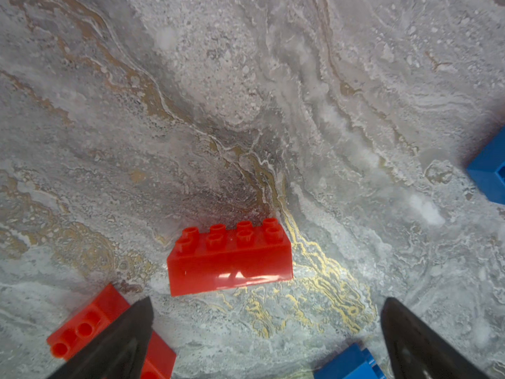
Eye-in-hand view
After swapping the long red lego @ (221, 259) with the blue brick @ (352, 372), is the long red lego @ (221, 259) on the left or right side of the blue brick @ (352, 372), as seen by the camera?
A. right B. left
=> A. right
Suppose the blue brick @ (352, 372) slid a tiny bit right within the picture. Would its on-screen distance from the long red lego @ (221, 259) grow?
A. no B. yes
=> B. yes
